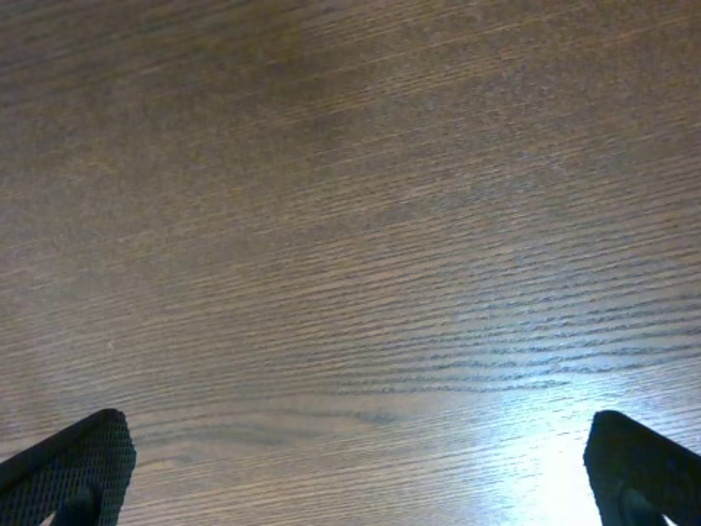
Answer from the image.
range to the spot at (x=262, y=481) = 22 cm
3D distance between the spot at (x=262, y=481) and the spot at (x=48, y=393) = 11 cm
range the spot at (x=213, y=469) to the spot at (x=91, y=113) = 17 cm
